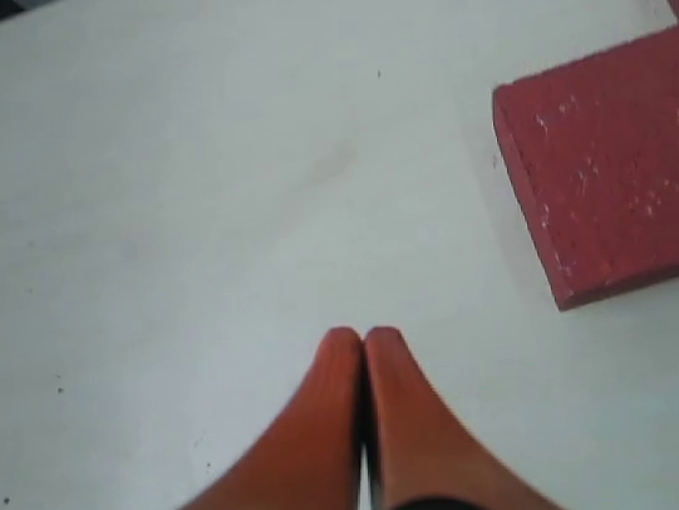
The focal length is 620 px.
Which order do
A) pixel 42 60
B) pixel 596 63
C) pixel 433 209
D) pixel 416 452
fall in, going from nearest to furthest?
pixel 416 452
pixel 596 63
pixel 433 209
pixel 42 60

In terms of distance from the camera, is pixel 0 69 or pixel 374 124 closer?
pixel 374 124

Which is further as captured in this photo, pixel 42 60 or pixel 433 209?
pixel 42 60

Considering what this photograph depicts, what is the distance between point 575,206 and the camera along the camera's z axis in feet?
1.036

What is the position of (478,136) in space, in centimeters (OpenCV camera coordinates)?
(8.9, -7.5, 38.7)

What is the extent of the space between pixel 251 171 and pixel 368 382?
337mm

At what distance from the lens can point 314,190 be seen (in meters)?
0.404

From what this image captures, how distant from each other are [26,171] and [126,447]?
0.215 metres

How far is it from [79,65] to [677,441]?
1.534ft

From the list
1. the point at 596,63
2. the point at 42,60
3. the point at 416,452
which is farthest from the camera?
the point at 42,60

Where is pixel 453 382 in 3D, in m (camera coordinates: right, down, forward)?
(0.065, 0.072, 0.355)

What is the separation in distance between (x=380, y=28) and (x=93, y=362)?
29.3 cm

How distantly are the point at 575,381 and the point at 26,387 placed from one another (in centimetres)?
33.8

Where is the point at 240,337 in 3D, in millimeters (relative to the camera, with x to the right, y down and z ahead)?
(-61, 51, 391)

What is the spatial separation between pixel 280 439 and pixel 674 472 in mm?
310

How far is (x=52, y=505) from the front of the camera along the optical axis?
39.0cm

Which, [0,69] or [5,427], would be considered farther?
[0,69]

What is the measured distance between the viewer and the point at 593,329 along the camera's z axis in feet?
1.134

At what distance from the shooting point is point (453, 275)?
0.370 metres

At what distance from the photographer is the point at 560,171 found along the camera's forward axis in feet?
1.056

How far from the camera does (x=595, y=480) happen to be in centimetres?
32.8

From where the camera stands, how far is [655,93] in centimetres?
32.1

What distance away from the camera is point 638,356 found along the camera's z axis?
1.107 ft
